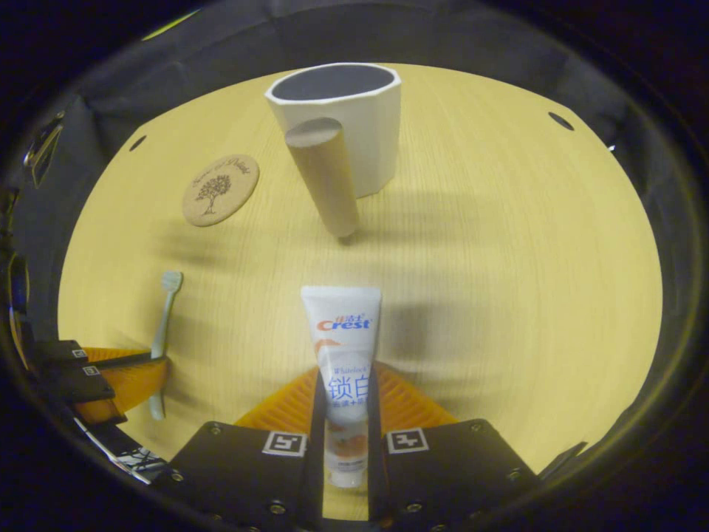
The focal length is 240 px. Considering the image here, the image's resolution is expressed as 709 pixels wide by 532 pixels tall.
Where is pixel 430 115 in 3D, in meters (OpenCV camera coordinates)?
(0.085, -0.186, 0.199)

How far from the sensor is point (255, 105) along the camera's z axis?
232 mm

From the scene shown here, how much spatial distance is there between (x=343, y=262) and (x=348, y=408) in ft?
0.34

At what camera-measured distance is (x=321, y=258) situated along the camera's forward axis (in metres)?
0.16

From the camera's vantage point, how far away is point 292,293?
156 mm

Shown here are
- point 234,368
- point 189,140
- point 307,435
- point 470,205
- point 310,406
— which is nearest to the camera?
point 307,435

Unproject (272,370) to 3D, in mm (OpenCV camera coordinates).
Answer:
(-56, 82, 142)

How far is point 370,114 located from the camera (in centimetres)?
9.3

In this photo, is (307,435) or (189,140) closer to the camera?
(307,435)

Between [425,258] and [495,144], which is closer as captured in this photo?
[425,258]

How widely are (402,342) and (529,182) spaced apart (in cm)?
20.2

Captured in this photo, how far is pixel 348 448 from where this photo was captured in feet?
0.34

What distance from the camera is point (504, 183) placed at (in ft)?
0.55

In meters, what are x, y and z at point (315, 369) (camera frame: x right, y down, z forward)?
(-0.023, 0.071, 0.131)

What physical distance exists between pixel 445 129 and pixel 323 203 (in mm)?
185

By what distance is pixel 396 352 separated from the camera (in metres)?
0.14

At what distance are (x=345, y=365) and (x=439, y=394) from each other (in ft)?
0.23

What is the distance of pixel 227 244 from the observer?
0.17 m

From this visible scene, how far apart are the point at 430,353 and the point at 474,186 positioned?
0.494 feet

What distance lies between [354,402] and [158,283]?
8.16 inches

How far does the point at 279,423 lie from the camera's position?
7.7 centimetres

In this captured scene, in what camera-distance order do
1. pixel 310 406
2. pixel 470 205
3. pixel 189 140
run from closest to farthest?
pixel 310 406
pixel 470 205
pixel 189 140

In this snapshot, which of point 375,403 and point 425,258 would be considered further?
point 425,258
